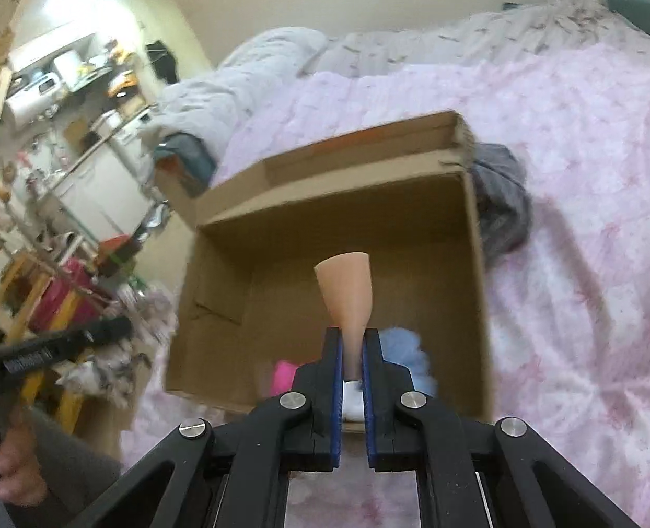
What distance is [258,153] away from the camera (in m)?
0.65

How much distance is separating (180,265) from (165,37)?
2734 mm

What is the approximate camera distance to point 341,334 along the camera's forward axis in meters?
0.12

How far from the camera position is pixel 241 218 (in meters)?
0.32

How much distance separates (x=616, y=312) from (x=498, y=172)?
192 mm

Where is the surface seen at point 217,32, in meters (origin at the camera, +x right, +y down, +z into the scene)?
(-0.643, -1.300, 1.407)

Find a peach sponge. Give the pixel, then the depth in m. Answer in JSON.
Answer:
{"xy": [347, 296], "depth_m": 0.124}

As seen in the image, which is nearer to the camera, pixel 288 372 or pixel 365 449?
pixel 365 449

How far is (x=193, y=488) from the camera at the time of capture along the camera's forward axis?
52mm

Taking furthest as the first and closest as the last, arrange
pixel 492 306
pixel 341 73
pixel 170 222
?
pixel 170 222 → pixel 341 73 → pixel 492 306

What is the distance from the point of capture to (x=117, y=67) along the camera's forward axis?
7.247 feet

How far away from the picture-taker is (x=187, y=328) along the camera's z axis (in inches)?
12.28

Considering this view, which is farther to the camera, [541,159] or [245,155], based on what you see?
[245,155]

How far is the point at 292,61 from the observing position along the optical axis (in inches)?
37.71

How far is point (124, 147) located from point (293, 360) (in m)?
2.93

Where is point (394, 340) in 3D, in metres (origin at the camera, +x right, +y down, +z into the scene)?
(0.059, 0.066, 0.264)

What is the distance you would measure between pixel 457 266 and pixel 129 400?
147.8cm

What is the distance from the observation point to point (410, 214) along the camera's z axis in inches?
11.05
